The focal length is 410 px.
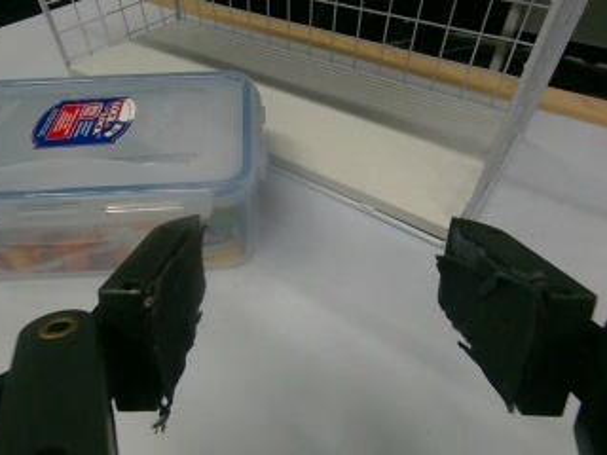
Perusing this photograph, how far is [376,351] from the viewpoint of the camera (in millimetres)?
212

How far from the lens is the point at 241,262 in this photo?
245 mm

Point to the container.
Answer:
(71, 143)

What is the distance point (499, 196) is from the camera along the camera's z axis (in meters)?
0.298

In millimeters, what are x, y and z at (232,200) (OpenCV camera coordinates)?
(-34, -13, 197)

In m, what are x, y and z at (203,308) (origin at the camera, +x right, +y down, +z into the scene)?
(-0.055, 0.045, 0.226)

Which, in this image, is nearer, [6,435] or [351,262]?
[6,435]

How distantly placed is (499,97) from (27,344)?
1.290 feet

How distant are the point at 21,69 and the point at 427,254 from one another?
45.1 cm

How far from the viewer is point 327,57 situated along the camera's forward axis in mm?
413

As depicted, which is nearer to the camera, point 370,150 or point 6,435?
point 6,435

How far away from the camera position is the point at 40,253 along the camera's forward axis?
0.215 m

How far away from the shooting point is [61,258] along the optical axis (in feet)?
0.724

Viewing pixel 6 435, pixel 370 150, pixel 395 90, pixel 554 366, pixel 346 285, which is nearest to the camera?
pixel 6 435

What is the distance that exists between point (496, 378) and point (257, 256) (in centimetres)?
18.5

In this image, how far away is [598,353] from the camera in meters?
0.067

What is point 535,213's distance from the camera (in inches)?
11.29

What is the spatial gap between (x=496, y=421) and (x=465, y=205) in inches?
5.13
